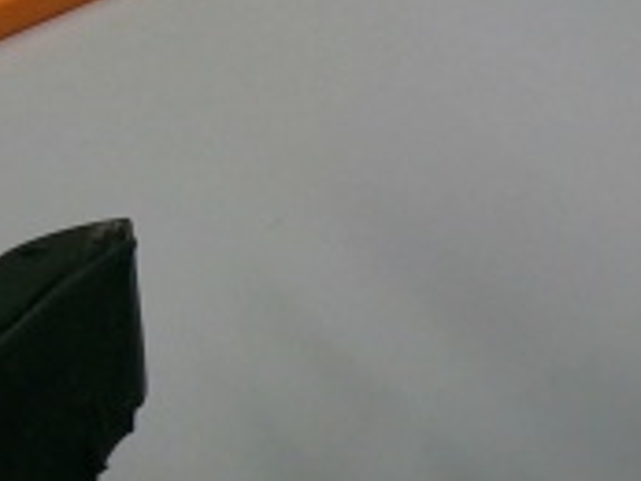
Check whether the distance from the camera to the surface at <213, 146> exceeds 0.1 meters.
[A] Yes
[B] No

A

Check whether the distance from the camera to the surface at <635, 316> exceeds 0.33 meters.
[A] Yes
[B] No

B

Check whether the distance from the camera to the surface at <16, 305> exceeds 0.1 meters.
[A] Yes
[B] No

B

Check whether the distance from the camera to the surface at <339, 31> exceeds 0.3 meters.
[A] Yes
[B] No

B

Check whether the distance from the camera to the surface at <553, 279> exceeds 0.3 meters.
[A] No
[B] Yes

A

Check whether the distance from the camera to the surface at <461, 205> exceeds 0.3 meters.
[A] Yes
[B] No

B

